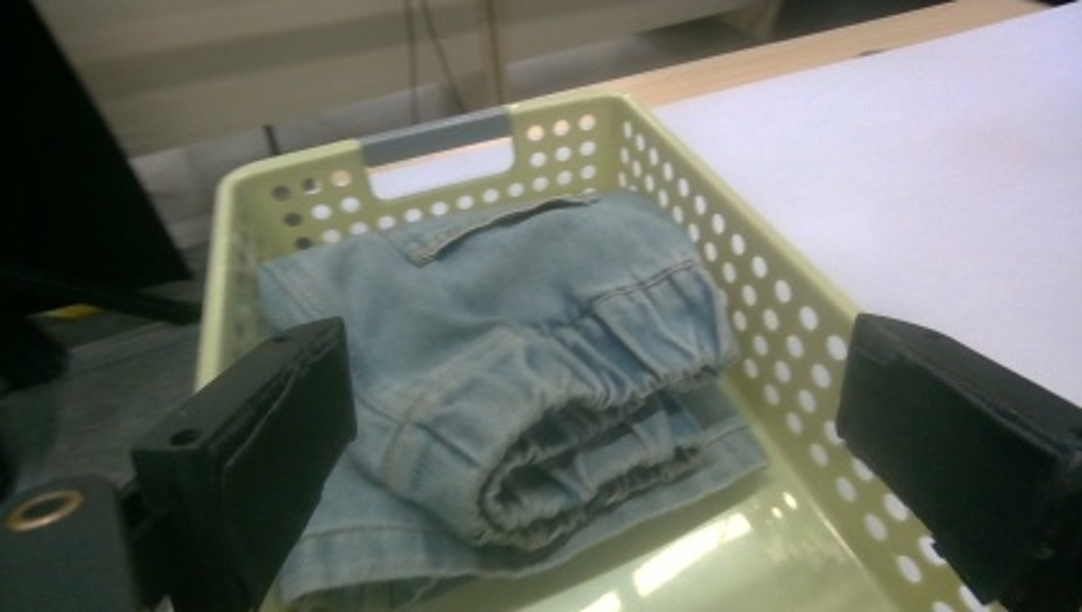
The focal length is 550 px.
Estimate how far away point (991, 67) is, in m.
0.471
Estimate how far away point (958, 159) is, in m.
0.380
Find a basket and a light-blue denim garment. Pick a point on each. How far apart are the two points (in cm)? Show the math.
Basket: pixel (810, 541), depth: about 20.6 cm
Light-blue denim garment: pixel (542, 340), depth: about 21.1 cm
Offset across the image: about 12.6 cm
Depth offset = 21.1 - 20.6 = 0.5 cm
Distance = sqrt(offset across the image^2 + depth offset^2) = sqrt(12.6^2 + 0.5^2) = 12.6 cm
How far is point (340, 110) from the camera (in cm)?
169.7
